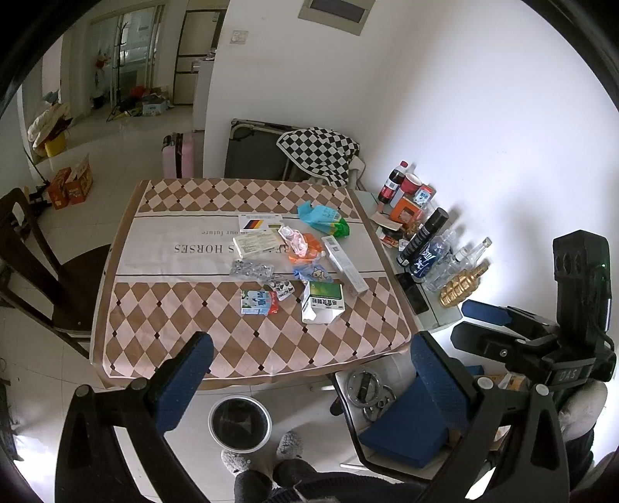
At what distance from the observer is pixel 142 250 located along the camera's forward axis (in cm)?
40.6

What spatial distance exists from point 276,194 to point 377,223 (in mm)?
298

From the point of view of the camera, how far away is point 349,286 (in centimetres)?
49.1

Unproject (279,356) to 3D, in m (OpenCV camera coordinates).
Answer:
(-0.056, 0.162, 0.380)

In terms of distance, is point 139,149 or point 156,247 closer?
point 156,247

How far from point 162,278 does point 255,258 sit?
19.5 centimetres

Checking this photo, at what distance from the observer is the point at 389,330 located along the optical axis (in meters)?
0.467

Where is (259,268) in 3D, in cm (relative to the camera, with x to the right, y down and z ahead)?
(-10.5, 1.3, 46.3)

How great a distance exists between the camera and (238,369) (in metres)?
0.348

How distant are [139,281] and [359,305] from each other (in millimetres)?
450

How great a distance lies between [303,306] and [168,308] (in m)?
0.251

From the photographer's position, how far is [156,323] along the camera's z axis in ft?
1.129

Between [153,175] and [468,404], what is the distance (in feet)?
6.790

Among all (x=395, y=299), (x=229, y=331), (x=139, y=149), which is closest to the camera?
(x=229, y=331)

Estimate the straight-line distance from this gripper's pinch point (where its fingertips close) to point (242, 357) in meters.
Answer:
0.287

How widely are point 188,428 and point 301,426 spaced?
0.507 metres

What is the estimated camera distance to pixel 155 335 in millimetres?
332

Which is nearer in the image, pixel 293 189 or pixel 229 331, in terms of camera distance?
pixel 229 331

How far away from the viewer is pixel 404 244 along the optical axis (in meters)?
0.633

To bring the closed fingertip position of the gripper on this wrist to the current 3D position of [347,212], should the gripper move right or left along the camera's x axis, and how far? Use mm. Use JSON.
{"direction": "right", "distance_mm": 98}

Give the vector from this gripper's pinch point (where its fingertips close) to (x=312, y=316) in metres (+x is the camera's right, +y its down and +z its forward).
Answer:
(0.000, 0.063, 0.286)

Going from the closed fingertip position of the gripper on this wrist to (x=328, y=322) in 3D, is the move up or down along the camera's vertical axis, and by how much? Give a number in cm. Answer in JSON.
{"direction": "down", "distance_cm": 7.9}

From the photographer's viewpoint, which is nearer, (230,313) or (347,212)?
(230,313)

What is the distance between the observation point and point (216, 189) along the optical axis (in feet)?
1.824

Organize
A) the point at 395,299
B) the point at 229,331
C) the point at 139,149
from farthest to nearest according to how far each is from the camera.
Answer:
the point at 139,149 → the point at 395,299 → the point at 229,331

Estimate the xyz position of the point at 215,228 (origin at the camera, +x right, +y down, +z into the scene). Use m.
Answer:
(-0.213, -0.071, 0.487)

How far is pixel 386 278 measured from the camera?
21.81 inches
